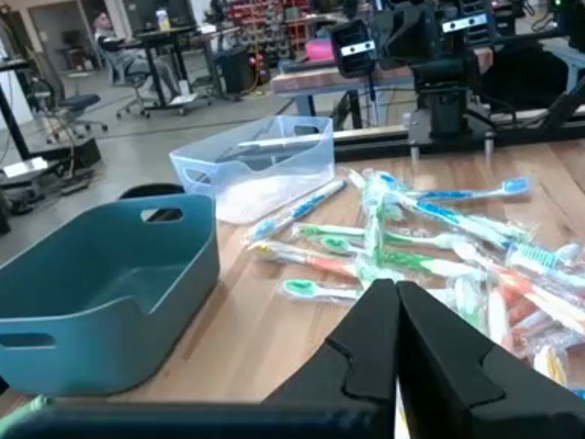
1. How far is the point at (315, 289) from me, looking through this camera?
I'd say 43.2 centimetres.
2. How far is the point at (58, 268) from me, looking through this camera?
I'd say 47.1 centimetres.
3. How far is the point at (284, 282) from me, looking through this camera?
I'd say 46.6 centimetres.
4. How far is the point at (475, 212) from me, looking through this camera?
I'd say 51.5 centimetres.
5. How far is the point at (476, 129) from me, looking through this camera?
I'd say 69.9 centimetres.
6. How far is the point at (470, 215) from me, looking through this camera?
I'd say 51.2 centimetres.
